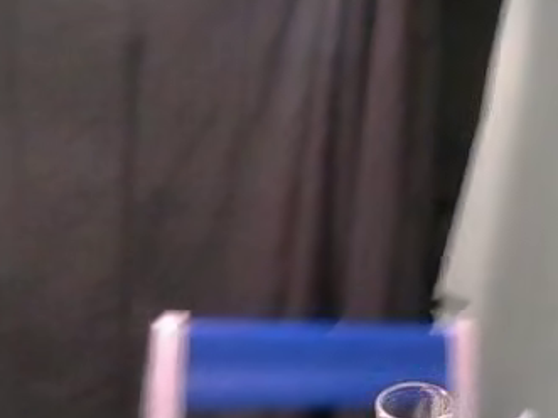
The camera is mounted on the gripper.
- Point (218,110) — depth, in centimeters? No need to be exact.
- Maybe 118 cm.
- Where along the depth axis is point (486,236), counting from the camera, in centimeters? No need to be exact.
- 138 cm, roughly.
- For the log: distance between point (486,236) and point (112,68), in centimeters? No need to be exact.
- About 80 cm apart.
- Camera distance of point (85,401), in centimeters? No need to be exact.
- Roughly 125 cm.
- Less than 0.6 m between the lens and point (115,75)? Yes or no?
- No
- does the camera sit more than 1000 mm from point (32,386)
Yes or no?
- Yes
